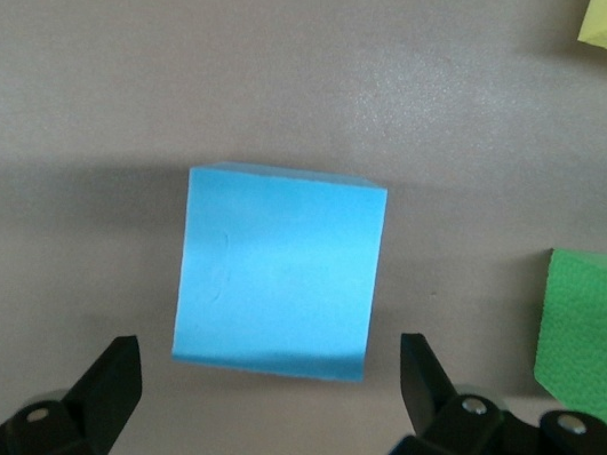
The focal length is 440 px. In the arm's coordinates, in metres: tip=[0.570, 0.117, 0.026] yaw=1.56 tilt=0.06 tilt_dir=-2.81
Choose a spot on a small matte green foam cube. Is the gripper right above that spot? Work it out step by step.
Small matte green foam cube: pixel (600, 340)
Going straight down, the gripper lands at: (276, 315)
Offset right in the picture ≈ 0.121 m
Offset up in the picture ≈ 0.000 m
Picture right, in the arm's axes = (cos(yaw), sin(yaw)) = (cos(1.56), sin(1.56)) = (0.011, 1.000)
Picture up, in the arm's axes = (-sin(yaw), cos(yaw)) = (-1.000, 0.011)
Move = offset right × picture right + offset up × picture up = 0.121 × (0.011, 1.000) + 0.000 × (-1.000, 0.011) = (0.001, 0.121) m
Target = tip + move = (0.570, 0.117) + (0.001, 0.121) = (0.571, 0.238) m
Length of the move = √(0.001² + 0.121²) = 0.121 m
Lined up (within 0.02 m)? 0.121 ≥ 0.02, so no
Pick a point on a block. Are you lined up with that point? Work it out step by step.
Block: pixel (280, 249)
Going straight down, the gripper lands at: (276, 315)
Offset right in the picture ≈ 0.007 m
Offset up in the picture ≈ 0.042 m
Picture right, in the arm's axes = (cos(yaw), sin(yaw)) = (cos(1.56), sin(1.56)) = (0.011, 1.000)
Picture up, in the arm's axes = (-sin(yaw), cos(yaw)) = (-1.000, 0.011)
Move = offset right × picture right + offset up × picture up = 0.007 × (0.011, 1.000) + 0.042 × (-1.000, 0.011) = (-0.042, 0.007) m
Target = tip + move = (0.570, 0.117) + (-0.042, 0.007) = (0.528, 0.124) m
Length of the move = √((-0.042)² + 0.007²) = 0.043 m
Lined up (within 0.02 m)? 0.043 ≥ 0.02, so no
